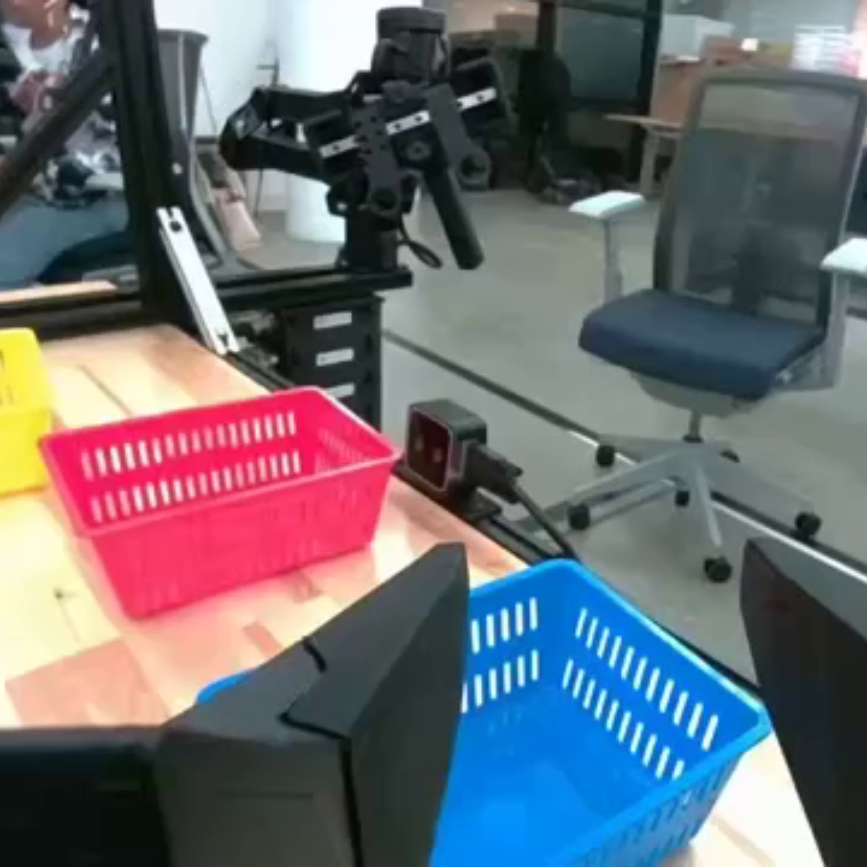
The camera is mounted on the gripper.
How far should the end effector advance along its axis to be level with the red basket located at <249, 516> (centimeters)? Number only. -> 23.8
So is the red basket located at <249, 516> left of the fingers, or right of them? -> left
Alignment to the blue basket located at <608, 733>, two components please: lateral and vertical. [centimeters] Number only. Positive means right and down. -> [1.9, 15.7]
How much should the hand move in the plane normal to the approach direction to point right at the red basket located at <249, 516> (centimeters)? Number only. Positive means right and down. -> [-14.5, 10.4]
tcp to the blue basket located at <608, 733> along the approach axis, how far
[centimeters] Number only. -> 15.3
